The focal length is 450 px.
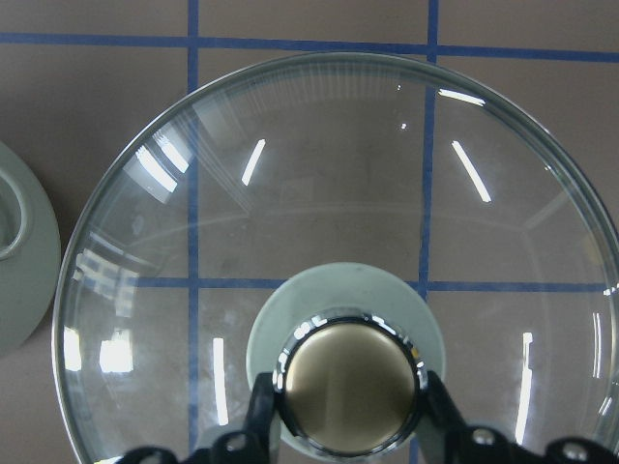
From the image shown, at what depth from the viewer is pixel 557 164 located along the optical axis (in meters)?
0.197

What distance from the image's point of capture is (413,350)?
0.460ft

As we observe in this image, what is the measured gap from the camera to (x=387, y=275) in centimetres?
16.4

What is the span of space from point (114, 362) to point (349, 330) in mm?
140

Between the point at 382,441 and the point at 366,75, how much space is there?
0.493ft

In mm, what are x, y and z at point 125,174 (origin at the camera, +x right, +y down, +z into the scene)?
(-85, -24, 199)

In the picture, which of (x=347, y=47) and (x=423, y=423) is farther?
(x=347, y=47)

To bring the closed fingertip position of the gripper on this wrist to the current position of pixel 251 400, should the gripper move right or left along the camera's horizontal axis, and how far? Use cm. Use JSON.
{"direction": "left", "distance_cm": 3.0}

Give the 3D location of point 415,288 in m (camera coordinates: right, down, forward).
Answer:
(0.102, 0.061, 0.455)

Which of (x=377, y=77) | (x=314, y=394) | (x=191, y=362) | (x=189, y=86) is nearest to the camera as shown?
(x=314, y=394)

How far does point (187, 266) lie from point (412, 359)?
0.324 metres

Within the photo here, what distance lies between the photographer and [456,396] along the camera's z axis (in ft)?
1.459

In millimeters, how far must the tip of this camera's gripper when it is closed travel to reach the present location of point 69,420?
123

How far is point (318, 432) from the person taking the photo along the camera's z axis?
0.139 metres

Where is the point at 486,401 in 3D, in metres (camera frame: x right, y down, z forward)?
(0.166, 0.168, 0.433)

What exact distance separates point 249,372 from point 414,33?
391 mm

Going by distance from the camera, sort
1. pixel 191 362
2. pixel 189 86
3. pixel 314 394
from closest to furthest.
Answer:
pixel 314 394, pixel 191 362, pixel 189 86

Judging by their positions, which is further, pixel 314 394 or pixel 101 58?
pixel 101 58

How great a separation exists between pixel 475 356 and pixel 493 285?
2.89 inches

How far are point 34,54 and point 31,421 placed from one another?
37.4 centimetres

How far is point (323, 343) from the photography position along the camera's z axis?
140 millimetres

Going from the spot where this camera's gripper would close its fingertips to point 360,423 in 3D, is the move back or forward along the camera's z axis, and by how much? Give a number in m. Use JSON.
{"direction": "back", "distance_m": 0.021}

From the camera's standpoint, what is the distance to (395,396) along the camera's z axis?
13.8cm

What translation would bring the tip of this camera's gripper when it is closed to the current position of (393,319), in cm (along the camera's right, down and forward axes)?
(1.7, -2.7, 0.2)

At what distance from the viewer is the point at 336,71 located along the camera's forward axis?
0.661ft

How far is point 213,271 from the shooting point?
43.4 cm
